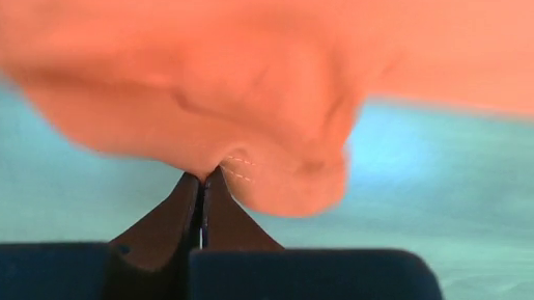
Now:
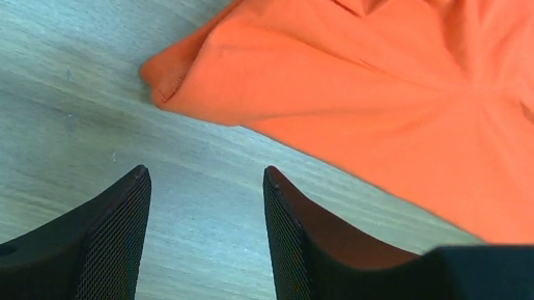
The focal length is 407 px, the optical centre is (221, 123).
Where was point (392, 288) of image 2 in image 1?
on the gripper
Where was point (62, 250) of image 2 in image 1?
on the gripper
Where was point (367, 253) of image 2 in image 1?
on the gripper
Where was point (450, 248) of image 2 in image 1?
on the gripper
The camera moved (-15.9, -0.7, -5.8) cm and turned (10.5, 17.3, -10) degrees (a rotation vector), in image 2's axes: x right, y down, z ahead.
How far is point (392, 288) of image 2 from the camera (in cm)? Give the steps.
Match in image 1: it moves with the camera, so can't triangulate
Estimated depth ≈ 4.3 cm
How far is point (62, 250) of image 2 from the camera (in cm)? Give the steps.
Match in image 1: it moves with the camera, so can't triangulate
Estimated depth ≈ 7.4 cm
